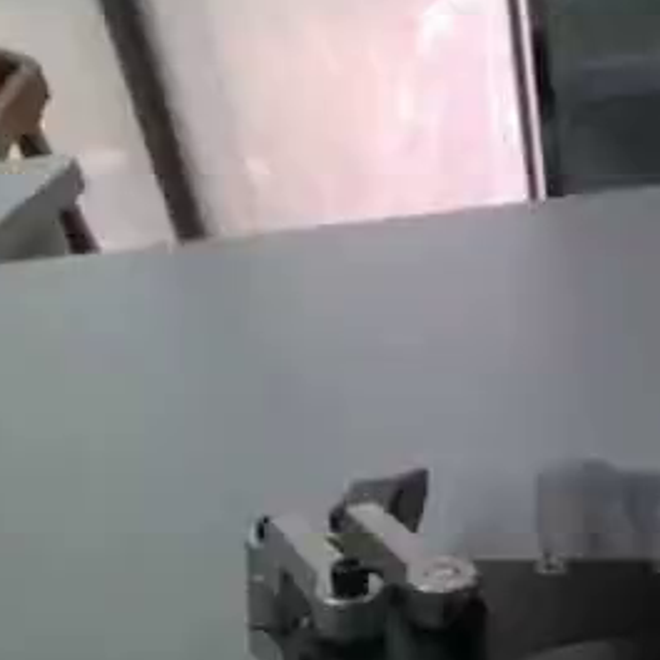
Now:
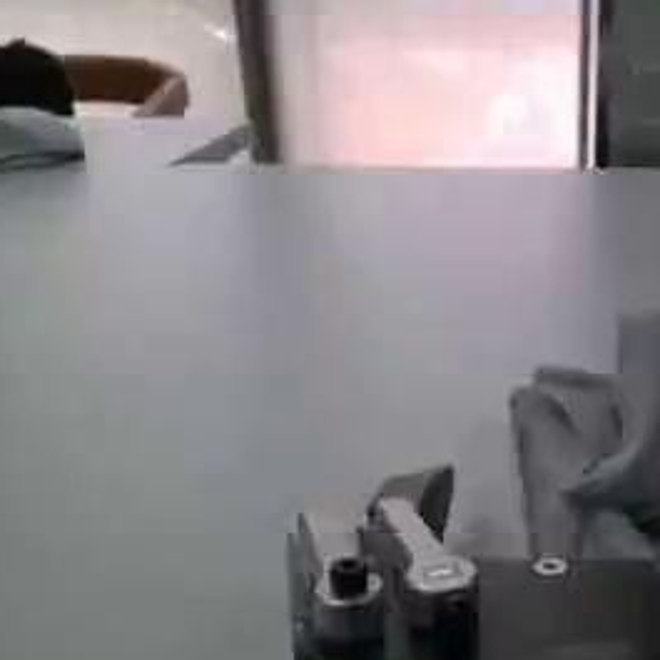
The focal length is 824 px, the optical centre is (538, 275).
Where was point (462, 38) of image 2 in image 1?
out of view
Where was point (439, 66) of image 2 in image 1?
[344, 11]
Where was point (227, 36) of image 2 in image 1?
[89, 6]
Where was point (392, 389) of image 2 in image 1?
out of view
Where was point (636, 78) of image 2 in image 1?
[573, 2]
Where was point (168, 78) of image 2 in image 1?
[15, 70]
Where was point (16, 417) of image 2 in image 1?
out of view
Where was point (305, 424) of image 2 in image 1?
out of view
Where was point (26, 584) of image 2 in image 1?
out of view
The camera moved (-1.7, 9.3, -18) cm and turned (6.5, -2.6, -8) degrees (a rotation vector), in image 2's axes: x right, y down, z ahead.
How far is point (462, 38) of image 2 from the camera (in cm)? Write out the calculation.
In image 1: out of view, so can't triangulate
Estimated depth ≈ 166.0 cm
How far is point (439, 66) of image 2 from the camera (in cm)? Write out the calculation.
In image 1: (344, 11)
Lens distortion: small
With the camera's turn undone = (344, 11) rotated by (-6.5, 2.6, 8) degrees = (419, 92)
Parallax in y = 92 - 66 = 26 px
Pixels from centre = 92 - 275 = -183 px
Depth = (focal length × move down - pixels from centre × move ahead) / parallax = (824 × 9.3 - (-183) × (-18)) / 26 = (7663.2 - 3294) / 26 = 4369.2 / 26 = 168.0 cm
